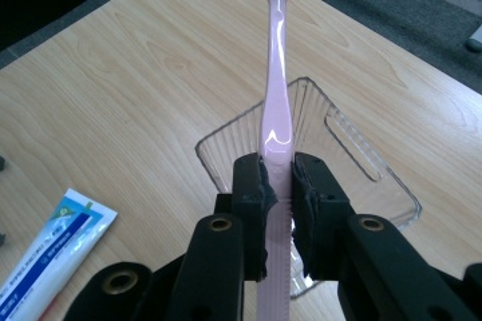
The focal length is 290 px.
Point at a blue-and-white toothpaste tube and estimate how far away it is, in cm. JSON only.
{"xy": [79, 222], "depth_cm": 26.6}
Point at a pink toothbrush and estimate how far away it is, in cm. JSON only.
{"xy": [276, 127], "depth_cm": 10.5}
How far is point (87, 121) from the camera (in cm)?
32.6
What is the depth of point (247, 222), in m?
0.078
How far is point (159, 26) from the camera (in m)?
0.379
